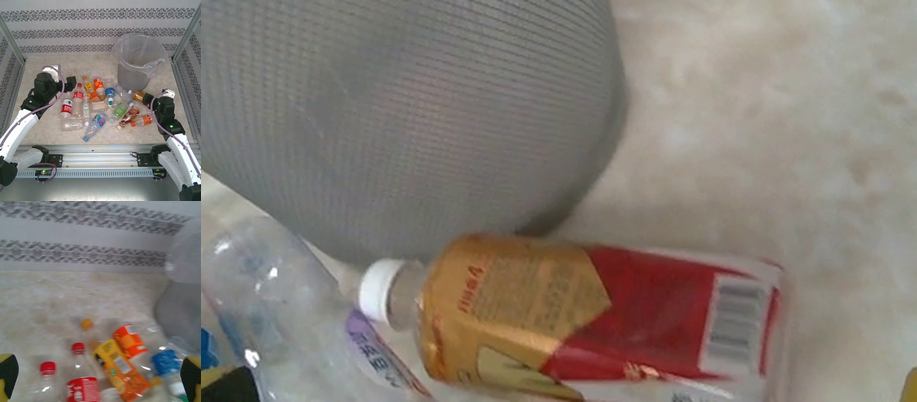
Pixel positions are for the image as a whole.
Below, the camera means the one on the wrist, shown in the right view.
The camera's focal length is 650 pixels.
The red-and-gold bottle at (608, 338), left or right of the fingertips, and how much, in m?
Looks like 0.011 metres right.
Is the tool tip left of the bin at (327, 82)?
No
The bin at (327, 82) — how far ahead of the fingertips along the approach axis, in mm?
Approx. 136 millimetres.
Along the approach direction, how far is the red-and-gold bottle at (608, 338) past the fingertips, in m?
About 0.106 metres.
